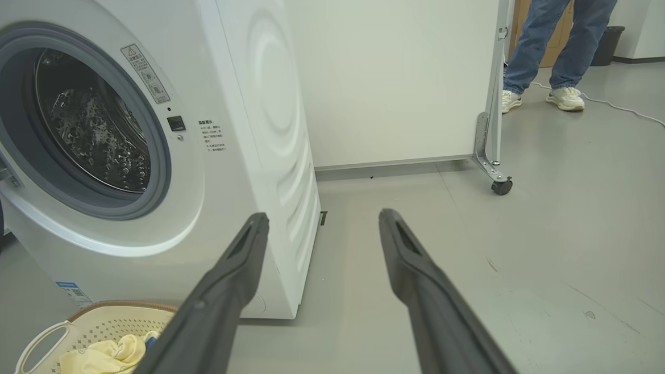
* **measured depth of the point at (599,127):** 49.0 inches
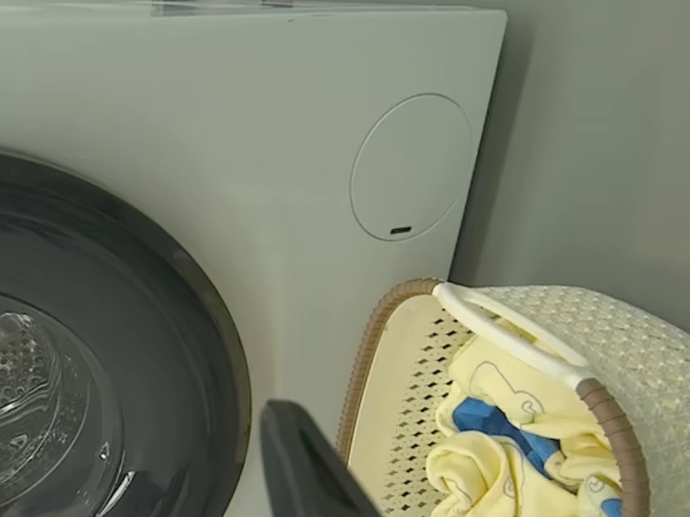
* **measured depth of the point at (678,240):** 19.4 inches
